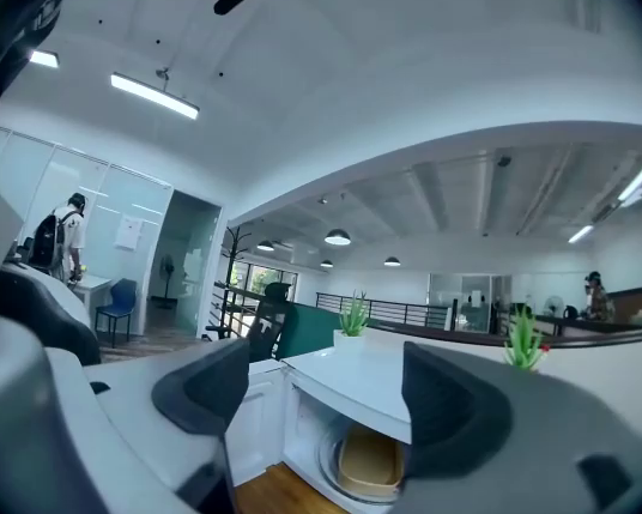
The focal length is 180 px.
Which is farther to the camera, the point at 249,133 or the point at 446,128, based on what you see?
the point at 249,133

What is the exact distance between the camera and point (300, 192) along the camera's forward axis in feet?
6.324

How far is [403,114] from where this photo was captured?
1.158 metres

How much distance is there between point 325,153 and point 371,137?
1.718 ft

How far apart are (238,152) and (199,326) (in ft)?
10.942

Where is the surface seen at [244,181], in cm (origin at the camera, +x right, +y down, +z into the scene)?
(-141.1, -140.4, 309.6)

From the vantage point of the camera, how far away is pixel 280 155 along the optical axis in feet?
7.749

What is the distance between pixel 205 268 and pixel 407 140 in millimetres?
3319

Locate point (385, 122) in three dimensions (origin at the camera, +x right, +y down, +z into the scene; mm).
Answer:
(531, -1111, 1262)

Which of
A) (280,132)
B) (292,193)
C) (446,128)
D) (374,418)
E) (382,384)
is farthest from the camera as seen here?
(280,132)

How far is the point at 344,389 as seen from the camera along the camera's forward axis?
22.0 centimetres

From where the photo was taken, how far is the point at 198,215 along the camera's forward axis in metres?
3.460

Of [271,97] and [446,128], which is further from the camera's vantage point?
[271,97]

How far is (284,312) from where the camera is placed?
4.567 ft

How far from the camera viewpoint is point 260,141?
2905 millimetres

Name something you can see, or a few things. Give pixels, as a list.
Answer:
- backpack (54, 241)

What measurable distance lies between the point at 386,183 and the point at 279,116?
254.4 centimetres

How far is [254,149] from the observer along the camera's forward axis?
310.0 cm
